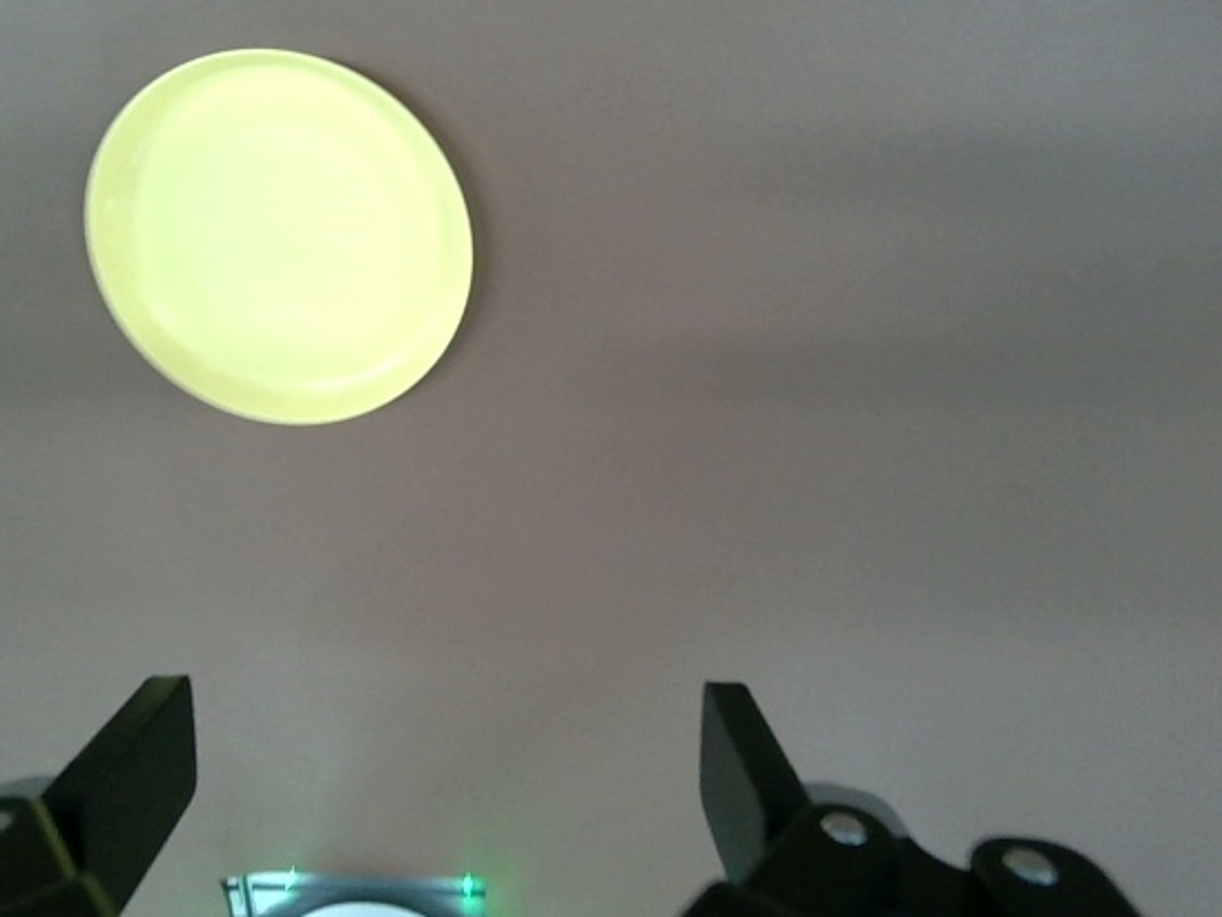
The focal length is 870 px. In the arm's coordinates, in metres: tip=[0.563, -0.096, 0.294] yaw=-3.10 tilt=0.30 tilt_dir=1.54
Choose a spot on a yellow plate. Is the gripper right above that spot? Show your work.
Yellow plate: pixel (282, 246)
Where the gripper would land: (497, 269)
Error right in the picture ≈ -0.108 m
Error up in the picture ≈ 0.013 m
Picture right, in the arm's axes = (cos(yaw), sin(yaw)) = (cos(-3.10), sin(-3.10)) = (-0.999, -0.042)
Picture up, in the arm's axes = (-sin(yaw), cos(yaw)) = (0.042, -0.999)
Move = error right * picture right + error up * picture up = -0.108 * (-0.999, -0.042) + 0.013 * (0.042, -0.999) = (0.108, -0.008) m
Goal = tip + move = (0.563, -0.096) + (0.108, -0.008) = (0.671, -0.104) m
Length of the move = sqrt(0.108^2 + (-0.008)^2) = 0.108 m
Lined up (within 0.02 m)? 0.108 >= 0.02, so no
